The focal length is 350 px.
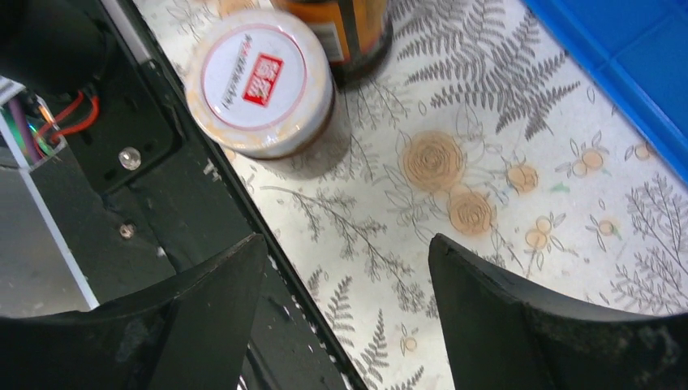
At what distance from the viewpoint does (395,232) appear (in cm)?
22.7

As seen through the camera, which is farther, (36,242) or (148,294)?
(36,242)

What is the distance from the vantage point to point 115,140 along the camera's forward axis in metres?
0.243

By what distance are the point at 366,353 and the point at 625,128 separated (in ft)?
0.705

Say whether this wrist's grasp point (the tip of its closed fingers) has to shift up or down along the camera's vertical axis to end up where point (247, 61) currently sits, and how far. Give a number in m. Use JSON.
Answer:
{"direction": "up", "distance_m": 0.075}

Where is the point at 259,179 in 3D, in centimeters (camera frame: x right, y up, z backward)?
(-6.0, 1.3, -23.9)

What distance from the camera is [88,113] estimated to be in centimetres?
24.6

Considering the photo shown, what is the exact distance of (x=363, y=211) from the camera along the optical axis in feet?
0.754

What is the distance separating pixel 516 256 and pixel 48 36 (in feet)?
1.019

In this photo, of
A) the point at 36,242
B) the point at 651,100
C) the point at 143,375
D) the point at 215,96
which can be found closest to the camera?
the point at 143,375

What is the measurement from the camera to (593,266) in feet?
0.696

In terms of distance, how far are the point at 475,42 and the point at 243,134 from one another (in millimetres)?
173

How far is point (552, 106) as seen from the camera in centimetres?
22.2

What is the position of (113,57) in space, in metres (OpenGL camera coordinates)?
(-0.166, 0.101, -0.246)

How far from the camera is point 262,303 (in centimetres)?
23.2

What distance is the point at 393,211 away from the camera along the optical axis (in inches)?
8.96

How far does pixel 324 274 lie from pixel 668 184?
0.219 meters

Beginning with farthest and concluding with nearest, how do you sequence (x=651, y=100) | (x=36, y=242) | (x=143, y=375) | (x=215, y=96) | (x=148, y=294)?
(x=36, y=242) → (x=651, y=100) → (x=215, y=96) → (x=148, y=294) → (x=143, y=375)

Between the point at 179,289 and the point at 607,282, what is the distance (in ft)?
0.775

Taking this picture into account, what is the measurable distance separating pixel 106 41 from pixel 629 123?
352 millimetres

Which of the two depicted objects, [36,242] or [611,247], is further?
[36,242]

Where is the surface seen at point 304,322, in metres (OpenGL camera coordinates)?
(-0.028, -0.080, -0.227)

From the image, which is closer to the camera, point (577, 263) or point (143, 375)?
point (143, 375)

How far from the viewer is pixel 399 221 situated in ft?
0.744

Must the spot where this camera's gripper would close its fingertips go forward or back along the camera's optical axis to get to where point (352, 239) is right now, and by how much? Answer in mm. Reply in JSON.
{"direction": "forward", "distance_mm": 80}

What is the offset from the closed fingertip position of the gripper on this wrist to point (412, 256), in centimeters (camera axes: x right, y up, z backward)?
(4.2, -1.8, -7.5)

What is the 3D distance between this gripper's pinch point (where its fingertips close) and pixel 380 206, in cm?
8.4
